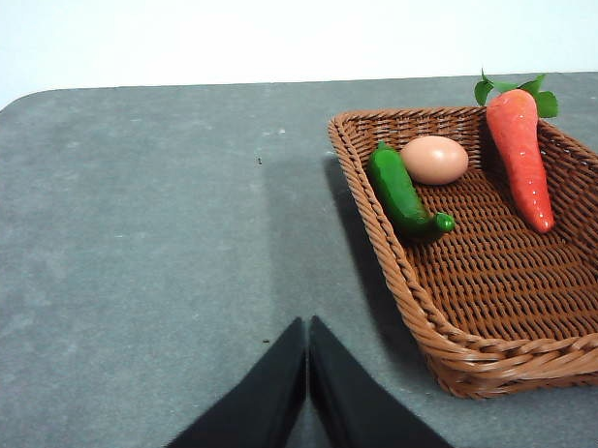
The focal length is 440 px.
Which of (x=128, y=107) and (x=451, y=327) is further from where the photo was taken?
(x=128, y=107)

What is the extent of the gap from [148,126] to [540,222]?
0.448m

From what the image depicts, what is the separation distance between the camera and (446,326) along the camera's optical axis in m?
0.189

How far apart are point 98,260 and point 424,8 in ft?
1.932

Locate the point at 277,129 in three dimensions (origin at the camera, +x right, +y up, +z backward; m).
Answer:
(-0.026, 0.118, -0.544)

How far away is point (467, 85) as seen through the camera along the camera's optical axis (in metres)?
0.677

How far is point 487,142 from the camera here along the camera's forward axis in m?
0.416

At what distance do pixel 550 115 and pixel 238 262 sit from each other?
328 mm

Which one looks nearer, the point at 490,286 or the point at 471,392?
the point at 471,392

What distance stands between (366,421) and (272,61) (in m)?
0.674

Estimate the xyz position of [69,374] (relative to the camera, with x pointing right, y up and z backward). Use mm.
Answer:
(-129, -85, -252)

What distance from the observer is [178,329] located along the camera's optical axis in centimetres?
27.8

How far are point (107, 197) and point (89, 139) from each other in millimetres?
149

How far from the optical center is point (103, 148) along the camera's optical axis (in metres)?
0.502

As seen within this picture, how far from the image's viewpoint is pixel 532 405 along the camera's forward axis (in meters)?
0.231

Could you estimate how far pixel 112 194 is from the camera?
0.416 metres

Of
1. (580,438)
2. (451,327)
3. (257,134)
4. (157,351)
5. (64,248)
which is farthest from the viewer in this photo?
(257,134)

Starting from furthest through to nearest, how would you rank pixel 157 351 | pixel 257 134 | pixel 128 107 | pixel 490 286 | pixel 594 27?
1. pixel 594 27
2. pixel 128 107
3. pixel 257 134
4. pixel 490 286
5. pixel 157 351

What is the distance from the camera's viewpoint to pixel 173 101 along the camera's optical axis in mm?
635

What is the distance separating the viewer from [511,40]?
27.60 inches

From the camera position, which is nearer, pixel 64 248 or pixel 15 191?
pixel 64 248

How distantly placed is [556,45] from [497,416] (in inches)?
27.60

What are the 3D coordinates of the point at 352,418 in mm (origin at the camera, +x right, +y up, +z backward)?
(9, -32, -73)
